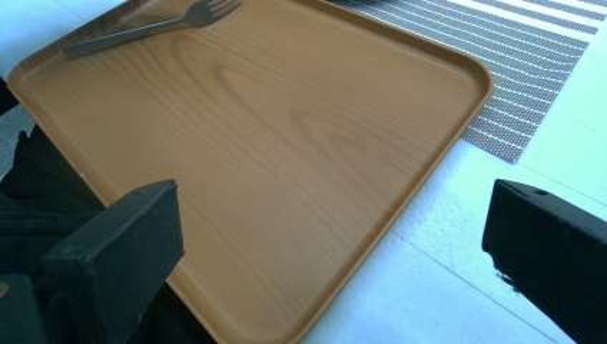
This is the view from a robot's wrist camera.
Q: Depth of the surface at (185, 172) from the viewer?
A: It's about 0.227 m away.
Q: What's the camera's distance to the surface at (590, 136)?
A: Roughly 0.211 m.
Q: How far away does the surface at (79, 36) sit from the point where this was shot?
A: Around 0.332 m.
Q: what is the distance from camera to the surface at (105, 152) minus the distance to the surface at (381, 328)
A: Roughly 0.084 m.
